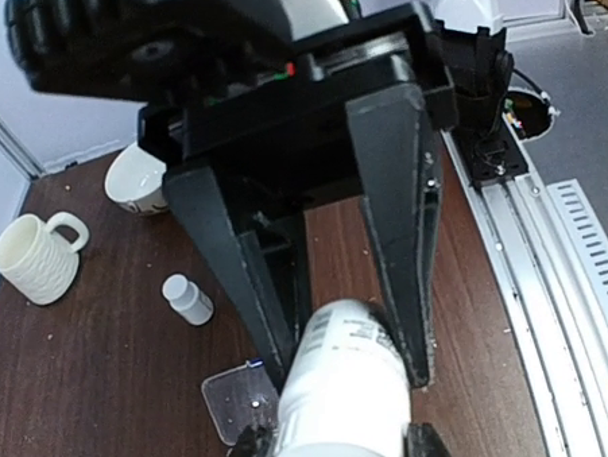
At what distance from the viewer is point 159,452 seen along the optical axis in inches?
15.90

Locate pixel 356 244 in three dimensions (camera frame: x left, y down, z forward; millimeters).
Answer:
(-56, 17, 478)

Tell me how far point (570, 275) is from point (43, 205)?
0.773 metres

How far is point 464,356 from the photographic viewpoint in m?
0.378

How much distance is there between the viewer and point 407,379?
11.4 centimetres

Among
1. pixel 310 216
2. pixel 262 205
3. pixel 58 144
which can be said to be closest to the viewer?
pixel 262 205

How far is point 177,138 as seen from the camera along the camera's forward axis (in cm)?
14.4

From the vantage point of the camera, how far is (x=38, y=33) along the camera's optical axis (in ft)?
0.169

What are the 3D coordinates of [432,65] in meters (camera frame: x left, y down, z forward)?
(-0.038, -0.049, 0.126)

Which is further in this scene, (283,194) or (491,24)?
(491,24)

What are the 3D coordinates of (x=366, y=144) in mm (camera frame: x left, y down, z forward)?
(-16, -21, 112)

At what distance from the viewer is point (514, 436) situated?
324mm

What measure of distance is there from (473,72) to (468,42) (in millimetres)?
31

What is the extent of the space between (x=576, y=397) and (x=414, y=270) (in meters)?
0.323

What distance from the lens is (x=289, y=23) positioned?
0.087 meters

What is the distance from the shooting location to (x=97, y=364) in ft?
1.588

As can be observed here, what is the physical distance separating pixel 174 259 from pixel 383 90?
1.542 ft

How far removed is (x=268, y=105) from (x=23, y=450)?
553 mm

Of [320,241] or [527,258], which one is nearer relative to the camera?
[527,258]

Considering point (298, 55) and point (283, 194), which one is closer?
point (298, 55)

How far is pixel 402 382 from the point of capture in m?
0.105

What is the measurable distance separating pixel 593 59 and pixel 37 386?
0.880 m

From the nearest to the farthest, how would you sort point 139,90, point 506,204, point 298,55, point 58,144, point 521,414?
point 139,90 < point 298,55 < point 521,414 < point 506,204 < point 58,144
